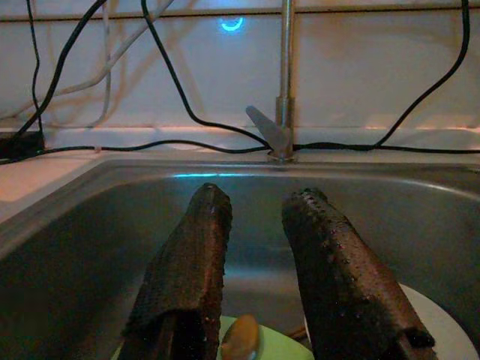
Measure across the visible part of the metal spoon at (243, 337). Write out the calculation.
Actual size ~ 4.0 cm
Endpoints: (223, 337), (259, 337)
Size in the image = 259 - 223 = 36 px
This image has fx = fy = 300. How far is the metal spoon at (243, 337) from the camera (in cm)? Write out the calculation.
Depth = focal length * actual size / size in the image = 300 * 4.0 / 36 = 33.3 cm
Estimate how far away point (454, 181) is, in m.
0.36
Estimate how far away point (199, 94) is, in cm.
46.0
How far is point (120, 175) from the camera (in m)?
0.40
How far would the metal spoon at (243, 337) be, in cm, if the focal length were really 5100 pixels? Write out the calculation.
Depth = focal length * actual size / size in the image = 5100 * 4.0 / 36 = 566.7 cm
